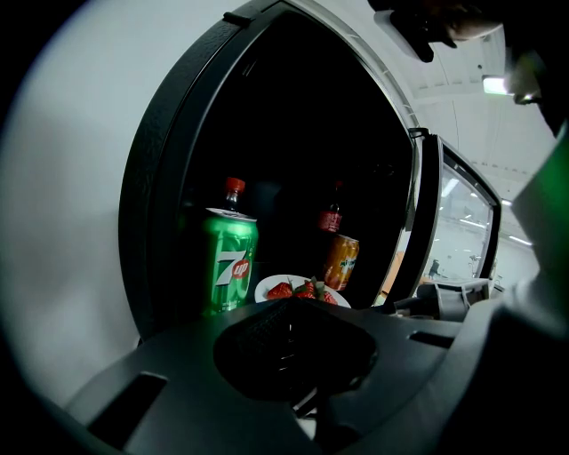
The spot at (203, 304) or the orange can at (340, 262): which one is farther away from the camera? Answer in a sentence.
Of the spot at (203, 304) and the orange can at (340, 262), the more distant from the viewpoint is the orange can at (340, 262).
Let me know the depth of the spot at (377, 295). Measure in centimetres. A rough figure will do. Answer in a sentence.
The z-distance from the camera to the spot at (377, 295) is 24 cm.
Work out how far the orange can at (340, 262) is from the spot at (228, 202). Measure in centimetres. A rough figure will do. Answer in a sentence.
The distance of the orange can at (340, 262) from the spot at (228, 202) is about 22 cm.
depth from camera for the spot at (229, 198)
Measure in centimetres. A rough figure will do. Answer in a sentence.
Seen from the camera, the spot at (229, 198) lies at a depth of 17 cm.
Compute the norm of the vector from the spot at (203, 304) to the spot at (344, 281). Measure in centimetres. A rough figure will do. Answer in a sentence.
The distance separating the spot at (203, 304) and the spot at (344, 281) is roughly 25 cm.
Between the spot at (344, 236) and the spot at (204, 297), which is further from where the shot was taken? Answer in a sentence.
Checking the spot at (204, 297) against the spot at (344, 236), the farther from the camera turns out to be the spot at (344, 236).
